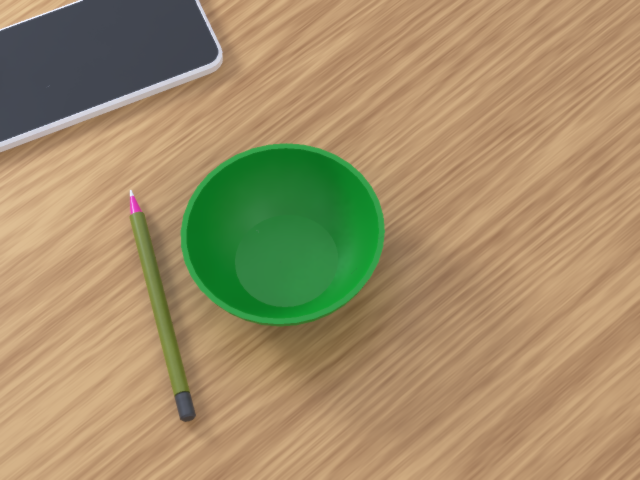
How far is the bowl at [282, 234] from where the picture was taken?
=> About 36.1 inches.
Estimate depth: the point at [384, 49].
=> 38.3 inches, roughly.
I'm checking: the pen at [161, 312] further than 20 inches from the camera? Write 1 for yes and 0 for no.
=> 1
distance camera the point at [609, 68]
=> 37.8 inches or so.
How much distance separates the camera from the point at [594, 330]?
=> Approximately 34.9 inches.
